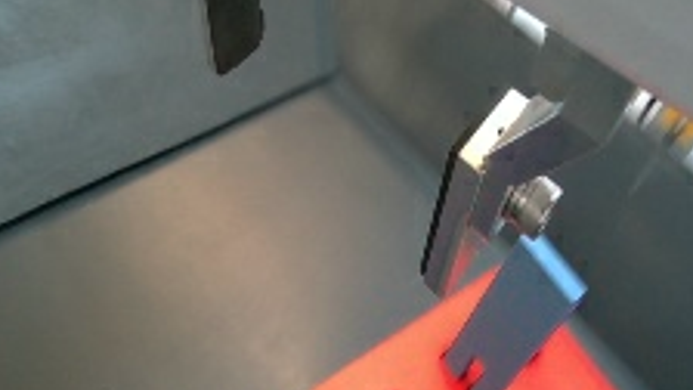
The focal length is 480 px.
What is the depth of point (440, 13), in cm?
51.7
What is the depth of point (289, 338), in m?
0.38
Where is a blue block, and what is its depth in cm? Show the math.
Location: (533, 292)
Opposite edges: (461, 375), (561, 258)
Apparent span = sqrt((561 - 461)^2 + (375 - 258)^2) = 154 px
Real span: about 9.8 cm
Distance from the camera = focal length * real span / apparent span = 480 * 9.8 / 154 = 30.5 cm
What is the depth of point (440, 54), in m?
0.53
